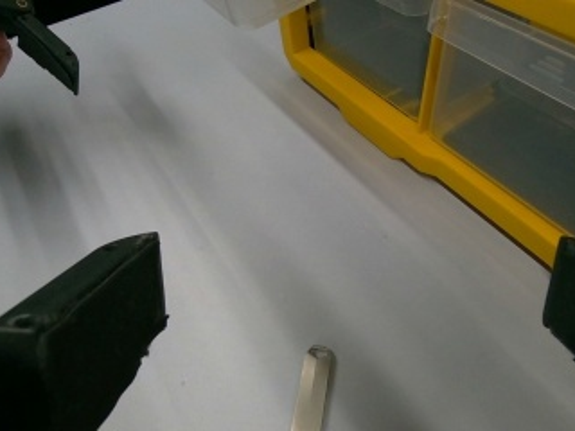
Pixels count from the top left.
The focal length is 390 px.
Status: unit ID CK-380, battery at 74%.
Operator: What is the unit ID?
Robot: The unit ID is CK-380.
Operator: Depth check: which is nearer the camera, pixel (225, 51) or the table at pixel (157, 180)?
Robot: the table at pixel (157, 180)
Operator: Tell me the distance from the viewpoint to pixel (432, 367). A rough figure will do.
Robot: around 0.17 metres
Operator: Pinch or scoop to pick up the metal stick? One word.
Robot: Pinch
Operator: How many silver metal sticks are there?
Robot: There is one silver metal stick.
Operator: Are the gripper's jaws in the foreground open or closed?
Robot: The gripper's jaws are open.
